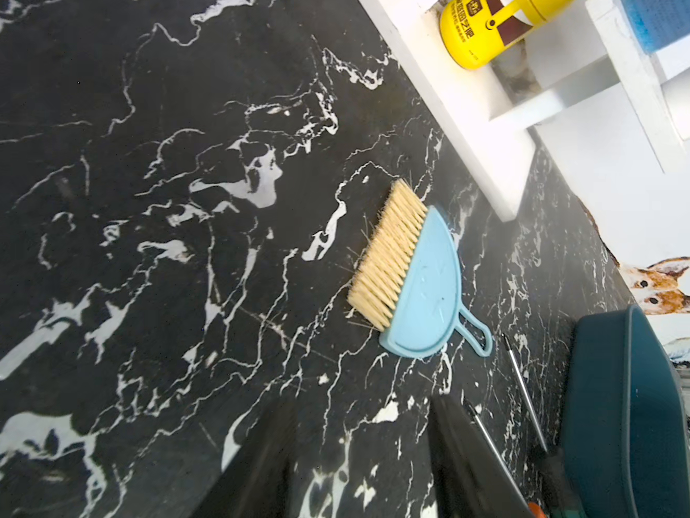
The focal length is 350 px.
### If the arm swaps the places of the teal screwdriver at pixel [563, 490] and the pale blue dustpan at pixel [431, 310], which way does the pale blue dustpan at pixel [431, 310] travel in the image, left or right?
right

### Counting objects from the left edge of the photo, would the teal screwdriver at pixel [563, 490] be counted before the pale blue dustpan at pixel [431, 310]?
no

